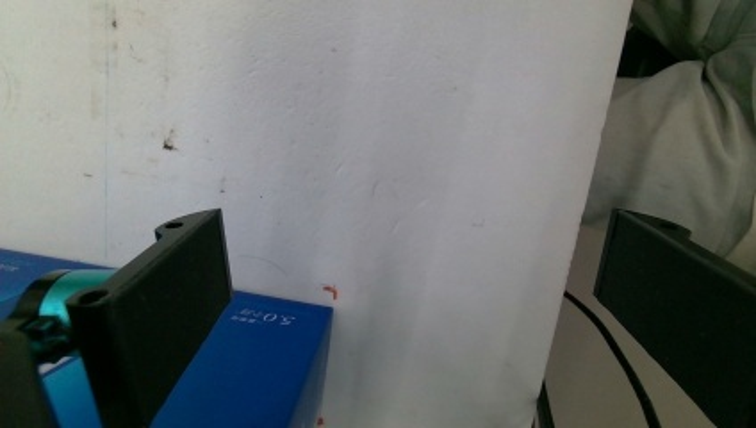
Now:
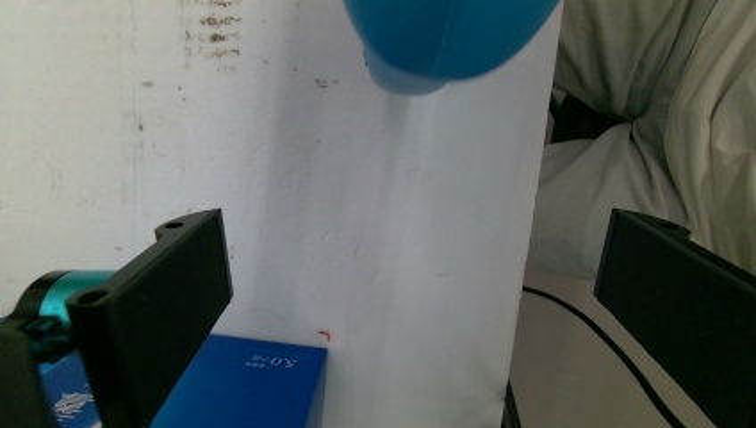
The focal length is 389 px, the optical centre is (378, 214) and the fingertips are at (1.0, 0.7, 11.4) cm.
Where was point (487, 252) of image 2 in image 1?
[536, 199]
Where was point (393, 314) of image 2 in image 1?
[414, 271]
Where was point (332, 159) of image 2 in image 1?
[349, 73]
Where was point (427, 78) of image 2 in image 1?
out of view
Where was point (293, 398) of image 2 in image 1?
[288, 360]
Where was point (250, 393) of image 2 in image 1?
[235, 351]
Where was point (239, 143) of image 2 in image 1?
[235, 48]
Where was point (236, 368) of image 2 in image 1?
[222, 324]
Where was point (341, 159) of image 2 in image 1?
[360, 74]
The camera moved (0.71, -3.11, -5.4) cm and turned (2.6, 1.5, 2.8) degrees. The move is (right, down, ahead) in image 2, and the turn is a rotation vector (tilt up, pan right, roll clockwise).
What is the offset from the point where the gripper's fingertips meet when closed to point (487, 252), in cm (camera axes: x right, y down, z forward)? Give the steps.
In image 1: (536, 199)
Lens distortion: small
Corrected for the turn = (536, 199) rotated by (-2.6, -1.5, -2.8) degrees = (524, 209)
Shift in y = 209 - 252 = -43 px
Pixels from centre = 209 - 214 = -5 px
Depth = (focal length * move down - pixels from centre * move ahead) / shift = (389 * (-3.11) - (-5) * (-5.4)) / (-43) = (-1209.79 - 27) / (-43) = -1236.79 / (-43) = 28.8 cm
Right of the camera = (x - centre x) * depth / focal length = (487 - 378) * 28.8 / 389 = 8.1 cm
Down from the camera = (y - centre y) * depth / focal length = (252 - 214) * 28.8 / 389 = 2.8 cm
From the fingertips = (right, down, depth) - fingertips = (8.1, 2.8, 28.8) - (1.0, 0.7, 11.4) = (7.1, 2.1, 17.4) cm
Between the fingers? no
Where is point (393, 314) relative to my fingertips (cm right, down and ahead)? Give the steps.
In image 1: (414, 271)
Lens distortion: small
Corrected for the turn = (414, 271) rotated by (-2.6, -1.5, -2.8) degrees = (407, 287)
Shift in y = 287 - 314 = -27 px
Pixels from centre = 287 - 214 = 73 px
Depth = (focal length * move down - pixels from centre * move ahead) / shift = (389 * (-3.11) - 73 * (-5.4)) / (-27) = (-1209.79 - (-394.2)) / (-27) = -815.59 / (-27) = 30.2 cm
Right of the camera = (x - centre x) * depth / focal length = (393 - 378) * 30.2 / 389 = 1.2 cm
Down from the camera = (y - centre y) * depth / focal length = (314 - 214) * 30.2 / 389 = 7.8 cm
From the fingertips = (right, down, depth) - fingertips = (1.2, 7.8, 30.2) - (1.0, 0.7, 11.4) = (0.2, 7.1, 18.8) cm
Between the fingers? no
